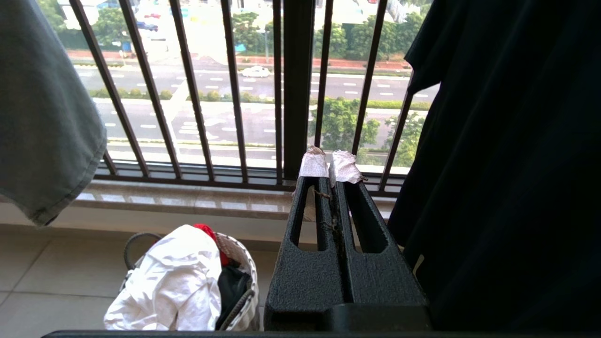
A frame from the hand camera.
Question: How far apart, point to point, are the point at (360, 151) and the point at (50, 214)?
A. 965 millimetres
B. 3365 millimetres
C. 1802 millimetres
D. 6285 millimetres
Answer: A. 965 millimetres

Question: Which is further into the scene, the point at (41, 218) or the point at (360, 151)?
A. the point at (41, 218)
B. the point at (360, 151)
Answer: B. the point at (360, 151)

Question: Is the point at (35, 199) more than 260 millimetres from where the picture was taken?
A. No
B. Yes
Answer: B. Yes

